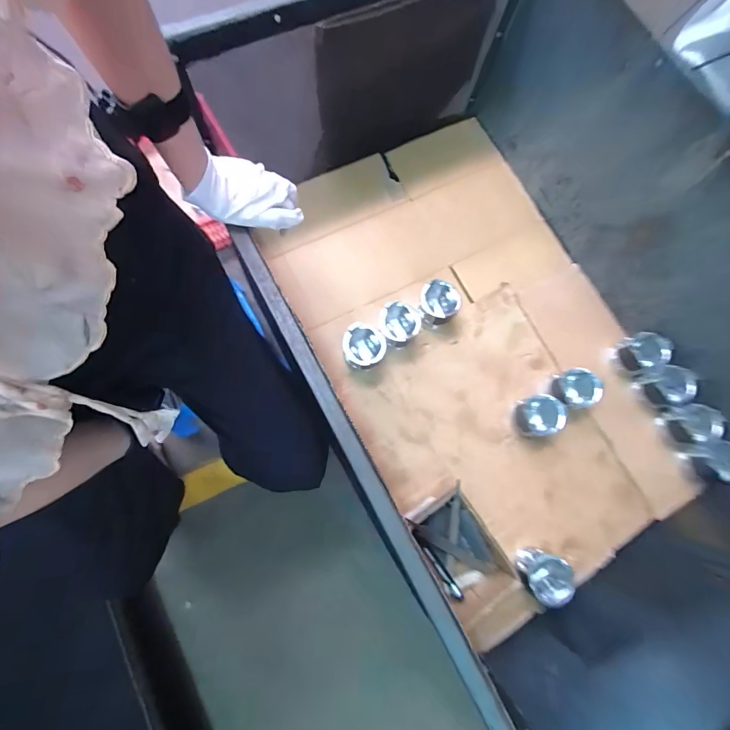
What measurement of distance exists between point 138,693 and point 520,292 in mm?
1046

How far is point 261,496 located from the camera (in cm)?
99.7

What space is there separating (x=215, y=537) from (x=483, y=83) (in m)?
1.282

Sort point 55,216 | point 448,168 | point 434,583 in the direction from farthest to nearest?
point 448,168
point 434,583
point 55,216

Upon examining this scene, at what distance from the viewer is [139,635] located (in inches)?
27.33

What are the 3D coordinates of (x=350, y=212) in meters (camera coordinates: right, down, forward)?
(-0.034, -0.361, 0.874)

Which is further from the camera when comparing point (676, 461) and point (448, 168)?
point (448, 168)

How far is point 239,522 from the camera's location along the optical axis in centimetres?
95.9

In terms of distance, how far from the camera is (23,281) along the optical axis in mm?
168

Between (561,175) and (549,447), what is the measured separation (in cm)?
60.0

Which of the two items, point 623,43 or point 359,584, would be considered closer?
point 623,43

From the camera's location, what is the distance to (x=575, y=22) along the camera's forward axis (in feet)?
2.121

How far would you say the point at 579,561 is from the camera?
74.0 centimetres

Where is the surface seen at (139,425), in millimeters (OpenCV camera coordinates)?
(-173, 47, 283)

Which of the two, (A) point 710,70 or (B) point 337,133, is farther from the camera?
(B) point 337,133

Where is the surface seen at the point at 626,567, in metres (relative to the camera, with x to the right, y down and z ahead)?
(0.604, 0.468, 0.851)

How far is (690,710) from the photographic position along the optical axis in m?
0.446

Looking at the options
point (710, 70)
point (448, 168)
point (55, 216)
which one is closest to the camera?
point (55, 216)

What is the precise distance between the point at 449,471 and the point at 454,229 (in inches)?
22.09

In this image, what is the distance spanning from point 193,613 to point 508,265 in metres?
1.138

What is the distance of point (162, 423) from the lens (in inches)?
11.82

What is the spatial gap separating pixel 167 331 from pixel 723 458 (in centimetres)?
102.0

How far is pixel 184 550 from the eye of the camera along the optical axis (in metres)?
0.928
